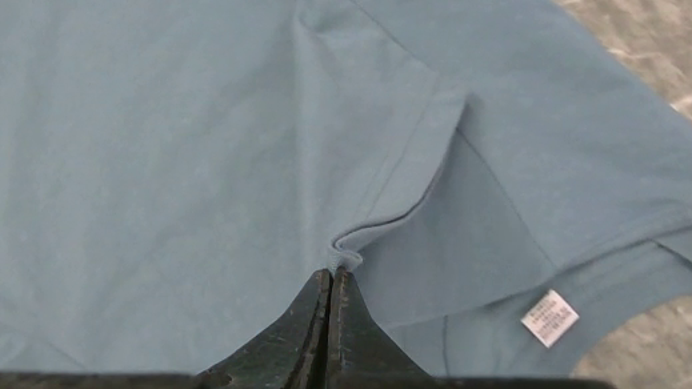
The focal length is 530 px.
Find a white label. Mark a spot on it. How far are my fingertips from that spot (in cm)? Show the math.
Where the fingertips would meet: pixel (332, 283), depth ≈ 14.9 cm
White label: pixel (550, 317), depth ≈ 29.3 cm
Forward = object depth - fingertip depth = 29.3 - 14.9 = 14.4 cm
Right of the fingertips ≈ 11.7 cm
Down from the fingertips ≈ 3.7 cm
Total distance = sqrt(forward^2 + right^2 + down^2) = sqrt(14.4^2 + 11.7^2 + 3.7^2) = 18.9 cm
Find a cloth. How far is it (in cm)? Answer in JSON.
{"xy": [188, 107], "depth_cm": 32.6}
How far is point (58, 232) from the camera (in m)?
0.34
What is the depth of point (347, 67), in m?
0.30
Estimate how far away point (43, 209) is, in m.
0.34
